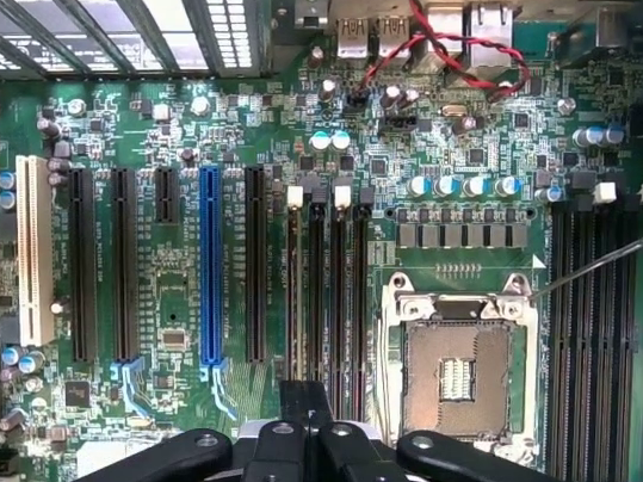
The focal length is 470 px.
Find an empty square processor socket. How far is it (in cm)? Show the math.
Pixel: (459, 370)
Opposite edges: (406, 378), (508, 380)
Size in pixels = sqrt((508 - 406)^2 + (380 - 378)^2) = 102 px
Actual size: about 4.9 cm
Depth = focal length * actual size / size in pixels = 470 * 4.9 / 102 = 22.6 cm
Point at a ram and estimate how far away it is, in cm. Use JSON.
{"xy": [295, 292], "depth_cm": 22.2}
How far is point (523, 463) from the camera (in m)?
0.22
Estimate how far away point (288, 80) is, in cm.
22.0
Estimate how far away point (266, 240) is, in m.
0.22
